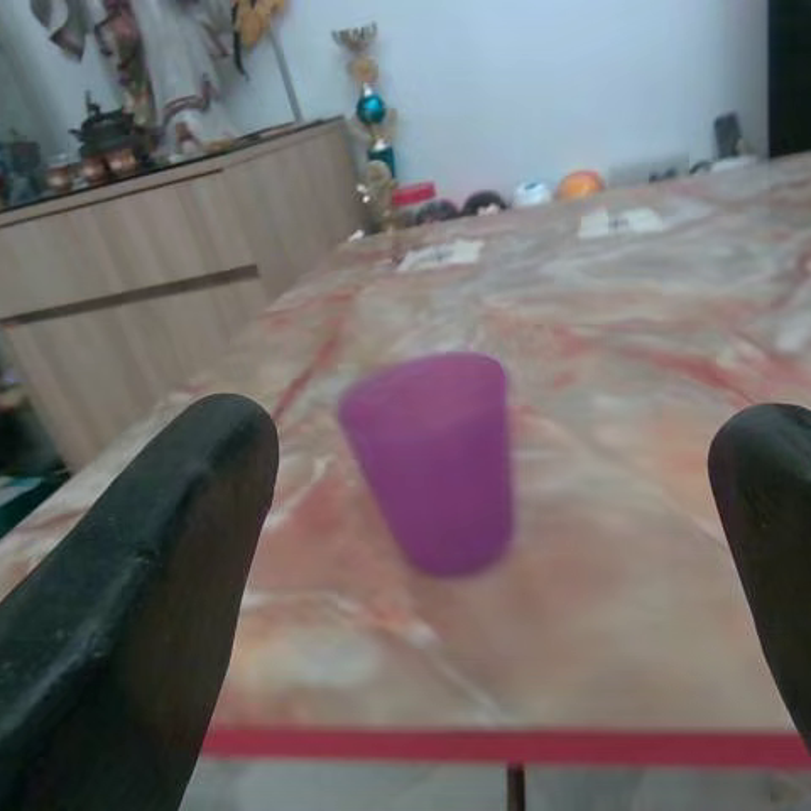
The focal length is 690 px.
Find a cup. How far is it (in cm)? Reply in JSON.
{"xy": [431, 458], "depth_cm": 25.3}
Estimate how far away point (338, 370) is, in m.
0.561
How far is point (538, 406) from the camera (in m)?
0.423
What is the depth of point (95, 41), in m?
1.280
